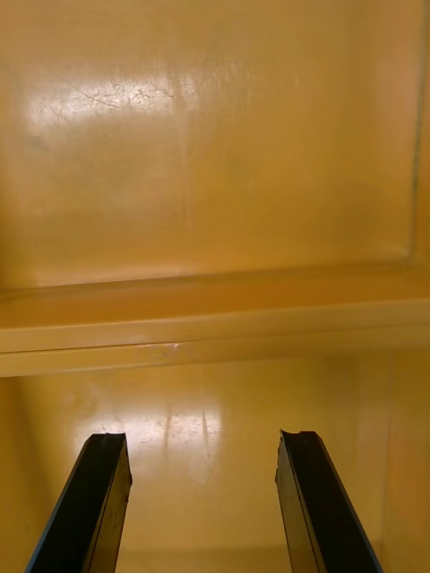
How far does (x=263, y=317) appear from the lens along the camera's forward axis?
7.57 inches

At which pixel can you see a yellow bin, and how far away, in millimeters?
(54, 403), 285 millimeters

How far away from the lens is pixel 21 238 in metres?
0.250

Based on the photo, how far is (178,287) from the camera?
0.240 meters

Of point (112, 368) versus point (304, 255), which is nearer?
point (112, 368)

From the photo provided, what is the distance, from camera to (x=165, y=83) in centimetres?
22.0

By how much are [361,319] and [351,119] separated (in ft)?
0.419

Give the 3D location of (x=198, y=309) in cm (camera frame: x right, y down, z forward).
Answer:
(-0.5, 1.8, 20.2)

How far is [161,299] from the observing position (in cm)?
22.2

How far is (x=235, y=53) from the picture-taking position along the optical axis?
214mm

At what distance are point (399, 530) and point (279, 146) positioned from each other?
1.028 feet

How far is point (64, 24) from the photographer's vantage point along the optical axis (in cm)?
21.2

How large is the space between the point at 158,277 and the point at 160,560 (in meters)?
0.279

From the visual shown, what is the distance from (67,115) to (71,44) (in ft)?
0.134

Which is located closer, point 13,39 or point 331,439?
point 13,39

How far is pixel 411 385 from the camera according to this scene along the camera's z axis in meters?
0.250

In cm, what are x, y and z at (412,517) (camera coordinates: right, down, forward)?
(15.6, 18.1, 26.3)

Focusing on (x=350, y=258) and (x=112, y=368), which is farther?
(x=350, y=258)
